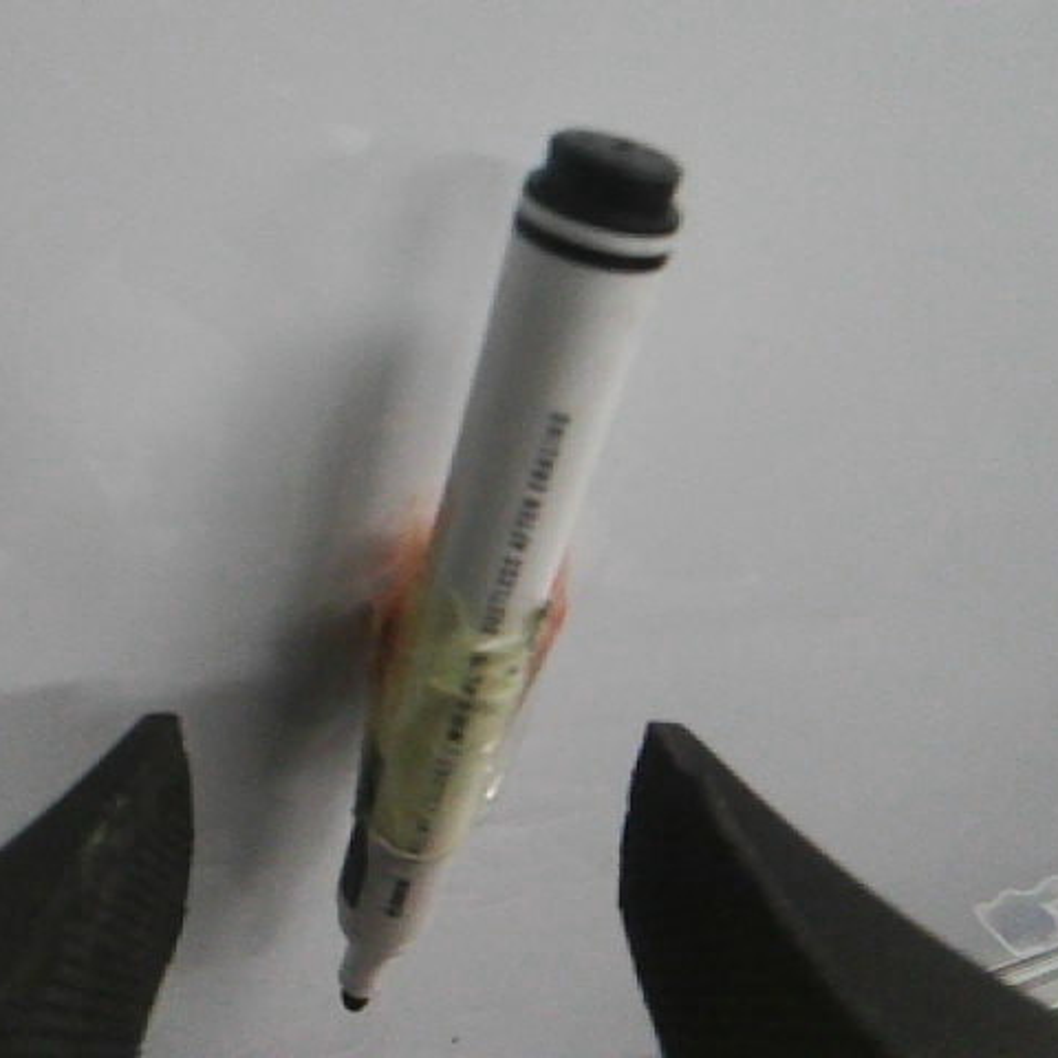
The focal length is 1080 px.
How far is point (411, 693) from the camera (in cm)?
13.4
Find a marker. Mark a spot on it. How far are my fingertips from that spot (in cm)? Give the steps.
Where the fingertips would meet: pixel (414, 794), depth: about 11.6 cm
Marker: pixel (596, 219), depth: about 10.3 cm
Forward = object depth - fingertip depth = 10.3 - 11.6 = -1.3 cm
Right of the fingertips: about 1.7 cm
Down from the fingertips: about -5.8 cm
Total distance = sqrt(forward^2 + right^2 + down^2) = sqrt((-1.3)^2 + 1.7^2 + (-5.8)^2) = 6.2 cm
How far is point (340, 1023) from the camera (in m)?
0.214
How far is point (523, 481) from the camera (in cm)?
11.7
